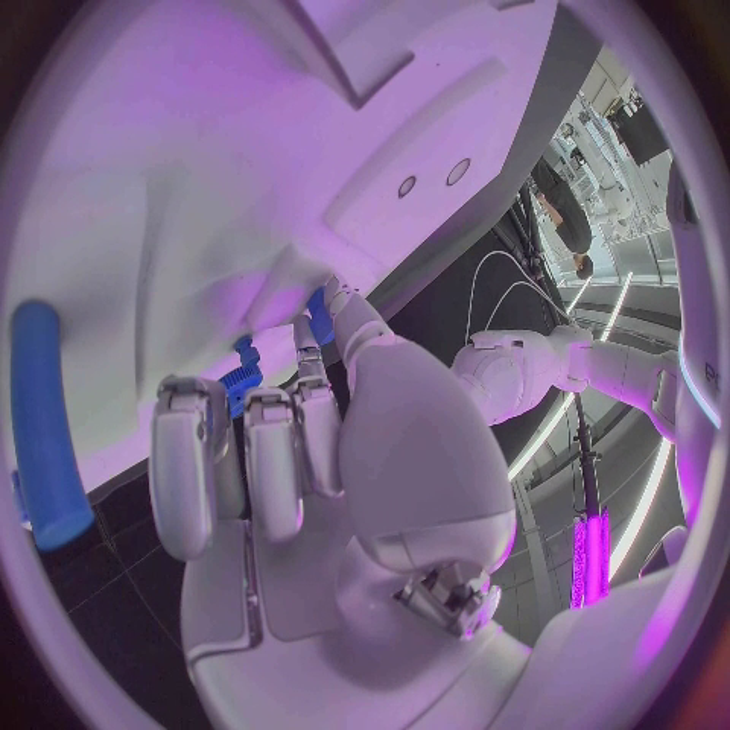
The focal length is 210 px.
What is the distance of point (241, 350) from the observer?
12.8 centimetres

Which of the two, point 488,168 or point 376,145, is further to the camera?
point 488,168

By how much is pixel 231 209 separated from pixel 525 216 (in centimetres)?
80.5

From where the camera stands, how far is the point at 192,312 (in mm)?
75

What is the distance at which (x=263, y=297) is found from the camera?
105mm

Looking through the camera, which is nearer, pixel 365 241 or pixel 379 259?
pixel 365 241

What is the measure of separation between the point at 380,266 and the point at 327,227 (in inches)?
3.99

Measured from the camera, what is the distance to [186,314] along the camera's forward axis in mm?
72

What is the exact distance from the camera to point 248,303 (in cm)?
10.5

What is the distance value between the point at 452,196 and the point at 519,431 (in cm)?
131.3

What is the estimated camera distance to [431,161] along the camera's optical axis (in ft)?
0.290

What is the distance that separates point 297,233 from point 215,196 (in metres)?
0.045

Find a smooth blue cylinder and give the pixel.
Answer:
[47, 428]

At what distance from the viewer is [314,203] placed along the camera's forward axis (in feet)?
0.257

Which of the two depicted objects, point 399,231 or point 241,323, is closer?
point 241,323

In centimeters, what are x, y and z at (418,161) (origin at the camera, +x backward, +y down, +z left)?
(-8.4, -8.4, -3.2)

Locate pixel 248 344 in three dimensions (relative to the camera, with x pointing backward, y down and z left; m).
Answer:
(-0.131, -0.011, 0.076)

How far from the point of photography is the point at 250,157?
4.4cm
